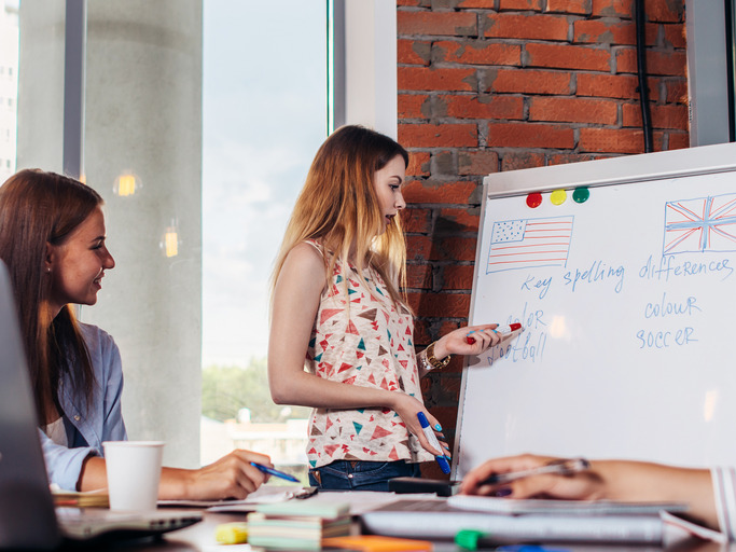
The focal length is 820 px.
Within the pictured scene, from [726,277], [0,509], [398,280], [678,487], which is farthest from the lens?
[398,280]

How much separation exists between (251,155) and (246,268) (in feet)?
1.24

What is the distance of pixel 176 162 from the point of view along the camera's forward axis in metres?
2.70

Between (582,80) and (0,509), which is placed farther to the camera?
(582,80)

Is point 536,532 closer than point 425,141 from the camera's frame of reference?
Yes

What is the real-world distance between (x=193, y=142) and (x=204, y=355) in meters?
0.69

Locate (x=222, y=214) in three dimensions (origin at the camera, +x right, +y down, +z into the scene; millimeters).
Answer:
(-473, -203, 2704)

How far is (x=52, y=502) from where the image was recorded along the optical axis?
720 mm

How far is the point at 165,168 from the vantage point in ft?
8.82

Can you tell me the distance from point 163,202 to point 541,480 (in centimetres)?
202

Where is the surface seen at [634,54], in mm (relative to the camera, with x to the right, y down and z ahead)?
(863, -718, 2593)

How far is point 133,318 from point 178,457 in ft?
1.52

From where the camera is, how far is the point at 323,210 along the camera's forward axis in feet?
7.02

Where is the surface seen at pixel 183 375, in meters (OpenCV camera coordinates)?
(-0.58, 0.32, 2.64)

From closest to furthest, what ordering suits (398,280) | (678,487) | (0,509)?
(0,509) → (678,487) → (398,280)

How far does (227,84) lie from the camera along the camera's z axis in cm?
275

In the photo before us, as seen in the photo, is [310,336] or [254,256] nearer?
[310,336]

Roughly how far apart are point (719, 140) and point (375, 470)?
1.46m

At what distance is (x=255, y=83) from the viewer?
2762 millimetres

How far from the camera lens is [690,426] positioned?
1754 mm

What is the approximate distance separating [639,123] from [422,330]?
970 millimetres

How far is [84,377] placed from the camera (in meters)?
1.59

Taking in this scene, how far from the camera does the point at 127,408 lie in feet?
8.52
